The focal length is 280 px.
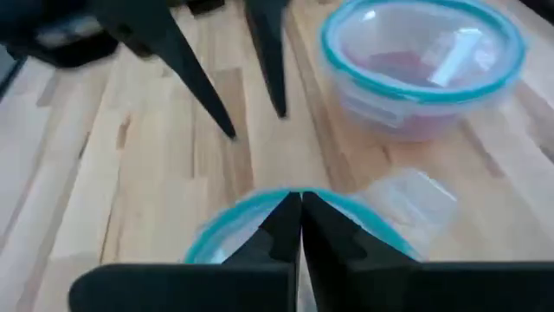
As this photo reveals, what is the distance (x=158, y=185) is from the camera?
0.267m

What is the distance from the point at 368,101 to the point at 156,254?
213 mm

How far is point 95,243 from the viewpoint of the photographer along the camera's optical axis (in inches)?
9.36

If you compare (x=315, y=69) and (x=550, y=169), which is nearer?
(x=550, y=169)

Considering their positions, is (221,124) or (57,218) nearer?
(221,124)

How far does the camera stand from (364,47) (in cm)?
26.8

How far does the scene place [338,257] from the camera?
0.063m

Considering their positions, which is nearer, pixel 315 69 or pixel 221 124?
pixel 221 124

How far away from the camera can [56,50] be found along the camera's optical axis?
14.5 centimetres

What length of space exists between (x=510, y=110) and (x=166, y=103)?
0.376 m

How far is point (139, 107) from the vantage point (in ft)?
1.106

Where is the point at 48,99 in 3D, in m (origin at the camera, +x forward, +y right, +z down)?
(0.362, -0.294, -0.076)

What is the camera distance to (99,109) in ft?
1.119

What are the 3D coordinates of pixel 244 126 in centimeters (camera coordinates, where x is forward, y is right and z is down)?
(30.4, -3.2, -3.4)

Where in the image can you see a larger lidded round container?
(425, 60)

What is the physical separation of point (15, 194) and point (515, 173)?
467 millimetres

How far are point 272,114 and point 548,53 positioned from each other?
341 mm

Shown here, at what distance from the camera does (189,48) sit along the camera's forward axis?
0.430 ft
